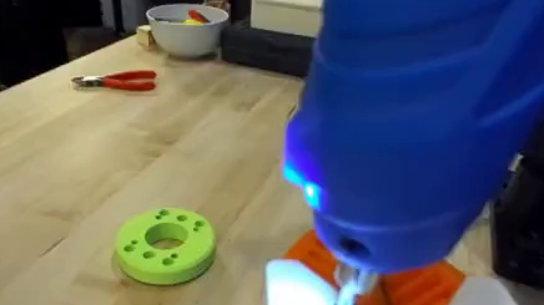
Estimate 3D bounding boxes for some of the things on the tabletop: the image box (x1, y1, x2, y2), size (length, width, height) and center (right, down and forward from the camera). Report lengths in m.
green plastic object: [114, 208, 216, 285]; [0.086, 0.082, 0.022]; [-0.094, 0.087, 0.396] m

